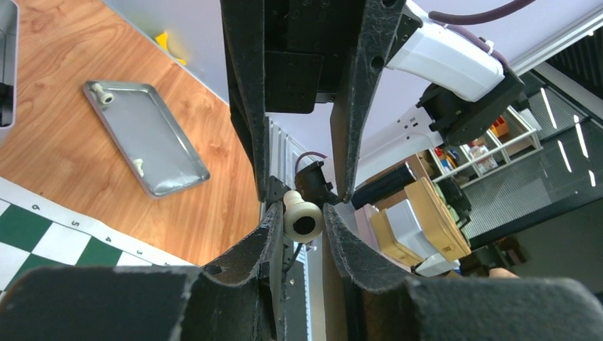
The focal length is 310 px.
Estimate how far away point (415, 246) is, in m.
0.806
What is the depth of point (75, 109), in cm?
39.7
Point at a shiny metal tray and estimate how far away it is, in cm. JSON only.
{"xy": [168, 167], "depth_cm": 46.4}
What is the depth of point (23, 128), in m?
0.336
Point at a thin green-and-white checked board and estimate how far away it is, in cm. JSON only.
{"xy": [51, 237], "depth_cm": 30.2}
